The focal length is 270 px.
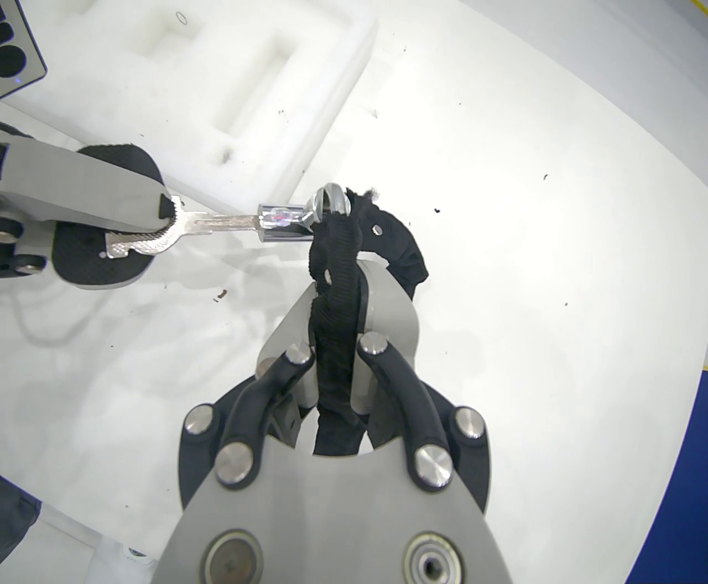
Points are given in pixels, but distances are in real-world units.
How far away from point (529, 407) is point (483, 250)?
0.499 feet

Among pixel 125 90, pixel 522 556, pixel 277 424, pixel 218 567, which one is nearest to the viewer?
pixel 218 567

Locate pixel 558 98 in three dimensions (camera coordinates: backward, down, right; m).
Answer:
(-0.269, -0.201, 0.238)

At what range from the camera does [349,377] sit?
9.2 cm

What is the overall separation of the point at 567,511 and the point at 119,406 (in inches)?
16.29

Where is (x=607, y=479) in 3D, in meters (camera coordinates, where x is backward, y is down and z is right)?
(-0.239, 0.203, 0.271)

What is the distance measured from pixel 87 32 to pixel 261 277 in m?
0.236

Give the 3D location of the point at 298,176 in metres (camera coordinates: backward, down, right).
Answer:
(-0.211, -0.084, -0.037)

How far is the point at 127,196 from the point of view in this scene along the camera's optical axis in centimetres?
9.3

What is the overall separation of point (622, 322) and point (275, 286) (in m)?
0.354

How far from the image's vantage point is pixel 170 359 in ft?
0.660

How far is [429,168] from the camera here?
0.241 metres

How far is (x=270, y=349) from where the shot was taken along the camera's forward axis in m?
0.090

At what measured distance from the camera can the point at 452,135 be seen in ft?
0.810

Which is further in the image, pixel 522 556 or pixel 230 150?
pixel 522 556

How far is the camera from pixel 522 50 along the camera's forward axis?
268 millimetres

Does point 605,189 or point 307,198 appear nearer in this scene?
point 307,198

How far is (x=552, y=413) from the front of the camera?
23.7 cm

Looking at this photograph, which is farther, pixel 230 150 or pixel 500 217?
pixel 500 217

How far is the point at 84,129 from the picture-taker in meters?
0.169

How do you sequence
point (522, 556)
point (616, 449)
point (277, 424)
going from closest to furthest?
1. point (277, 424)
2. point (522, 556)
3. point (616, 449)

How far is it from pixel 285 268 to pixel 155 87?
0.531 feet
